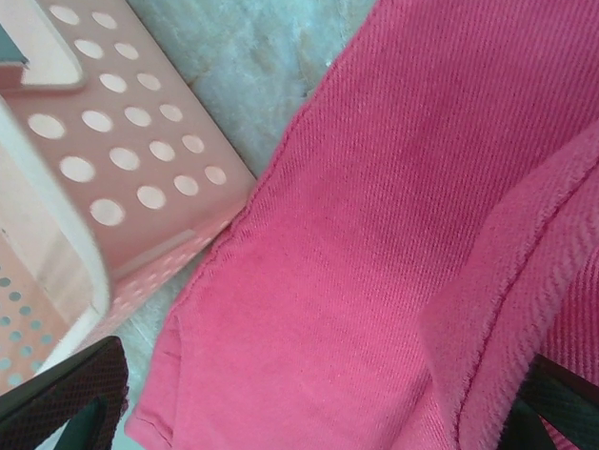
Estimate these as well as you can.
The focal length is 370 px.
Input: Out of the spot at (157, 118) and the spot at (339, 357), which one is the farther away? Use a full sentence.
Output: Of the spot at (157, 118) and the spot at (339, 357), the camera is farther from the spot at (339, 357).
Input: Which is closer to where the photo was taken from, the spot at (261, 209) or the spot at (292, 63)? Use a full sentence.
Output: Of the spot at (261, 209) and the spot at (292, 63), the one in front from the camera's view is the spot at (292, 63).
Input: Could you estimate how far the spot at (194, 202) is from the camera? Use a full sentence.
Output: Along the camera's viewing axis, the spot at (194, 202) is 5.0 inches out.
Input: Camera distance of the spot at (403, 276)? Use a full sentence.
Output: The z-distance from the camera to the spot at (403, 276) is 5.5 inches.
